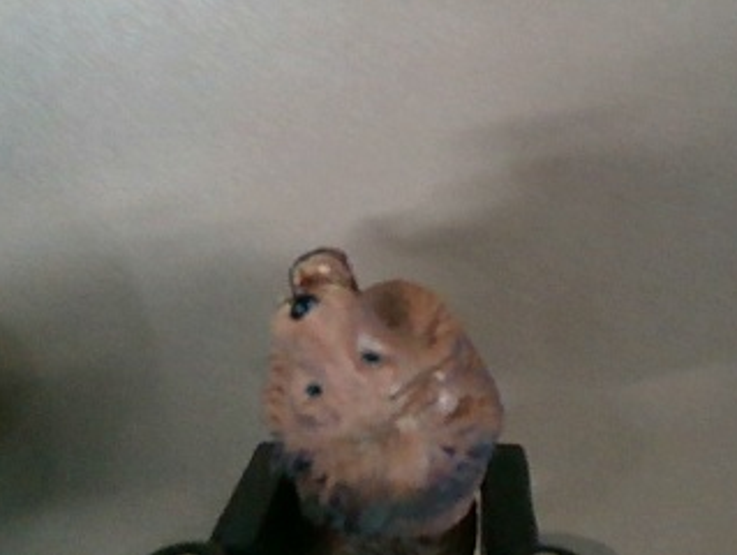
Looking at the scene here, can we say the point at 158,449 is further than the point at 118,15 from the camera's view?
Yes

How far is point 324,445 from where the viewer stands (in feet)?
0.372

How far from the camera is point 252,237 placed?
210 millimetres

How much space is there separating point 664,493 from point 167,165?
14.5cm

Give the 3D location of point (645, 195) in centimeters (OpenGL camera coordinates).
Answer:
(6.3, 1.8, -19.8)

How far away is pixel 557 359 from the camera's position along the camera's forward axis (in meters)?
0.214

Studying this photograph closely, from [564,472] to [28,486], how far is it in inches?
5.35

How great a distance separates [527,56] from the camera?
7.43 inches

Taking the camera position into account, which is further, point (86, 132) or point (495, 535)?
point (86, 132)

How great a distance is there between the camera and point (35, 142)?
0.206 m

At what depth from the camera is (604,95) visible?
0.190m

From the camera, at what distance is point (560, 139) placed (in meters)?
0.195

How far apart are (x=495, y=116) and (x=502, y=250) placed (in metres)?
0.031

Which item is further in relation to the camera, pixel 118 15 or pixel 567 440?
pixel 567 440

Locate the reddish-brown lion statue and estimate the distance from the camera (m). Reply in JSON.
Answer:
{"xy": [386, 405], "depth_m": 0.111}

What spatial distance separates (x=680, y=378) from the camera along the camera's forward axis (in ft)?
0.699

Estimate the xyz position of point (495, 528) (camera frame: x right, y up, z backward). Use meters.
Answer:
(0.019, -0.037, -0.134)

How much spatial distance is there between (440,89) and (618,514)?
0.117 m
